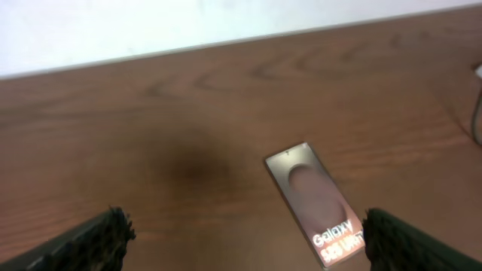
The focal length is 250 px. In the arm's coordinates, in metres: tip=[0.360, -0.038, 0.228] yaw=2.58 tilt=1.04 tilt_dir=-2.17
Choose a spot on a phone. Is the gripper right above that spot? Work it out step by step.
Phone: pixel (328, 221)
Going straight down, the gripper lands: below the picture
Error right in the picture ≈ 0.130 m
Error up in the picture ≈ 0.060 m
Picture right, in the arm's axes = (cos(yaw), sin(yaw)) = (cos(2.58), sin(2.58)) = (-0.846, 0.533)
Picture up, in the arm's axes = (-sin(yaw), cos(yaw)) = (-0.533, -0.846)
Move = error right × picture right + error up × picture up = 0.130 × (-0.846, 0.533) + 0.060 × (-0.533, -0.846) = (-0.142, 0.019) m
New position = tip + move = (0.360, -0.038) + (-0.142, 0.019) = (0.218, -0.019) m
Distance to move = √((-0.142)² + 0.019²) = 0.143 m
Lined up (within 0.02 m)? 0.143 ≥ 0.02, so no
